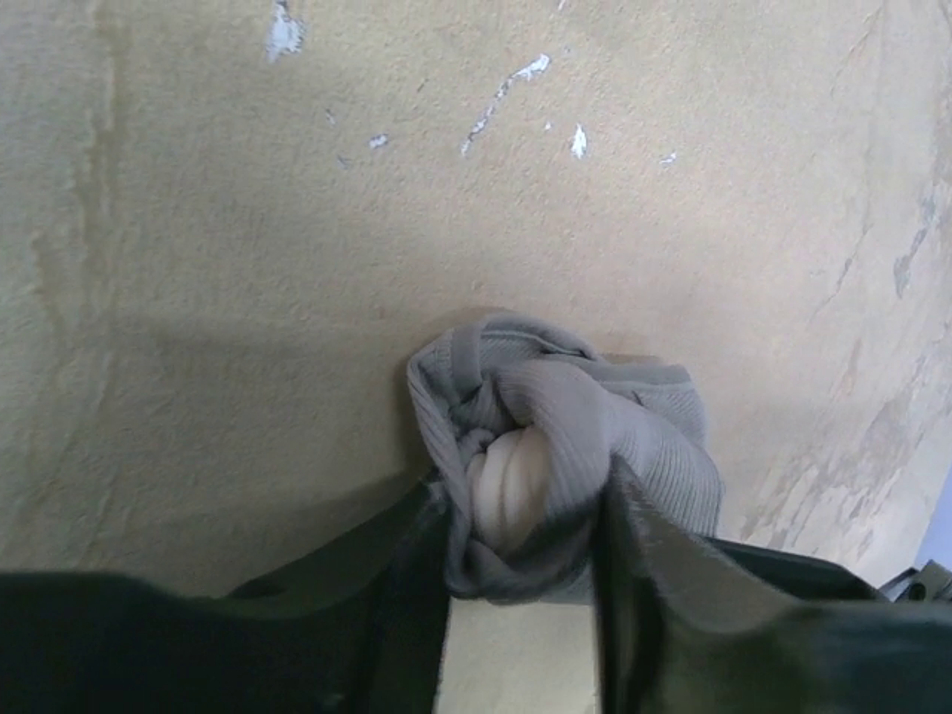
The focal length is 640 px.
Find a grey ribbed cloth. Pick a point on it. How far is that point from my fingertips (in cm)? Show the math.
Where the fingertips would meet: pixel (539, 471), depth ≈ 14.8 cm
Grey ribbed cloth: pixel (509, 372), depth ≈ 14.2 cm
Ahead = object depth - fingertip depth = 14.2 - 14.8 = -0.6 cm
Right of the fingertips ≈ -0.6 cm
Down from the fingertips ≈ -2.3 cm
Straight-line distance = √(ahead² + right² + down²) = √((-0.6)² + (-0.6)² + (-2.3)²) = 2.5 cm
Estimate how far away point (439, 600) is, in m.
0.114
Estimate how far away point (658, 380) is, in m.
0.185
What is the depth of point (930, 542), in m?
0.666
